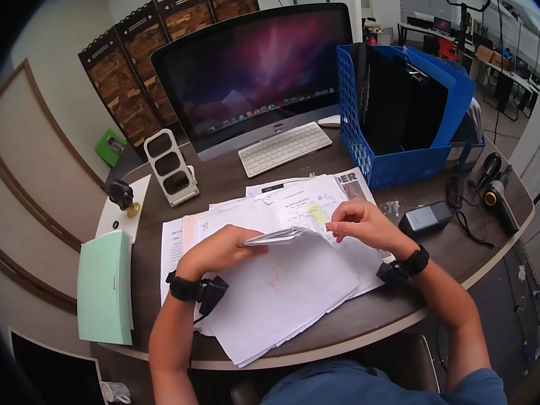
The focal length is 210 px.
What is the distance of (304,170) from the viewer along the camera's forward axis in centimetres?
57.2

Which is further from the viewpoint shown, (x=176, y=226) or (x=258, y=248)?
(x=176, y=226)

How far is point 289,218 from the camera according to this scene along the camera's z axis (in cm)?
46.2

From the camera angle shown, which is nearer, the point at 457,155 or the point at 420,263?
the point at 420,263

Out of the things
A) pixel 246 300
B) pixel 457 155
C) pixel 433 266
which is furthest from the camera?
pixel 457 155

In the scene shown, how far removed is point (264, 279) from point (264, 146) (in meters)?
0.42

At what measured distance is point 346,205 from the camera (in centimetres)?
32.1

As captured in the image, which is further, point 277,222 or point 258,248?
point 277,222

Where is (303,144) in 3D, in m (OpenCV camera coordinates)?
(0.102, -0.181, 0.618)

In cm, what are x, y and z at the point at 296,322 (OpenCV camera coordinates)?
(4.4, 21.7, 33.0)

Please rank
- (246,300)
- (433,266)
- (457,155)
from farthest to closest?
(457,155), (246,300), (433,266)

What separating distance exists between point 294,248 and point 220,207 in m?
0.25

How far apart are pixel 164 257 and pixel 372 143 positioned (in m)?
0.68

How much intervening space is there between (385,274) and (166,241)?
21.04 inches

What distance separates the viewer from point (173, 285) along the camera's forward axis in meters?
0.27

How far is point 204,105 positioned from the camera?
805 millimetres

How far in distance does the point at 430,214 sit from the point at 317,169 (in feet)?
1.07

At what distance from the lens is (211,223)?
49.4cm

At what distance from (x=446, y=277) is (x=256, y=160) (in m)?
0.57

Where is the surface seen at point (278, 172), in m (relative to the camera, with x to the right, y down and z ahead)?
(0.024, -0.084, 0.584)

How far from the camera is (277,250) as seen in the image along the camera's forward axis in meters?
0.36

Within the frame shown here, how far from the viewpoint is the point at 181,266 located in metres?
0.29

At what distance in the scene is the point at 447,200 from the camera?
1.305 ft
